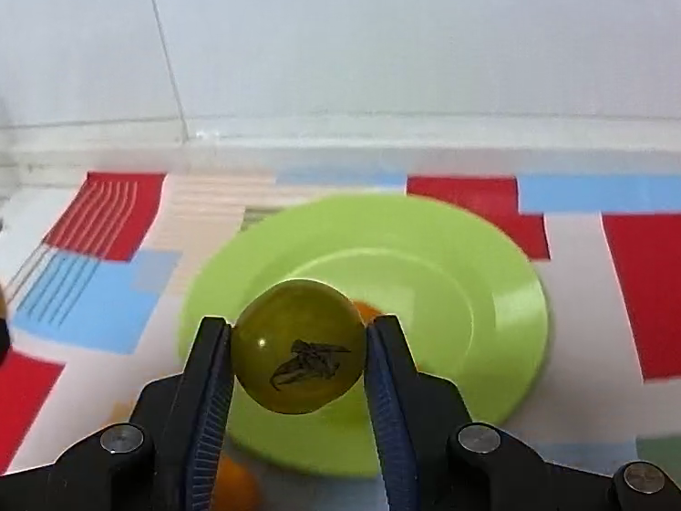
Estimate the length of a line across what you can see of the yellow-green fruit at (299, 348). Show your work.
Actual size ≈ 2.9 cm
Endpoints: (299, 278), (299, 415)
Size in the image = 415 − 278 = 137 px
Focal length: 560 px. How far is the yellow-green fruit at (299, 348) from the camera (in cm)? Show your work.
Depth = focal length × actual size ÷ size in the image = 560 × 2.9 ÷ 137 = 11.9 cm
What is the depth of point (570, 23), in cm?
35.1
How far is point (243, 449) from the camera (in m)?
0.271
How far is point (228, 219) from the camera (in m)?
0.440
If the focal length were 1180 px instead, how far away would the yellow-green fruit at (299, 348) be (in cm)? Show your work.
Depth = focal length × actual size ÷ size in the image = 1180 × 2.9 ÷ 137 = 25.0 cm
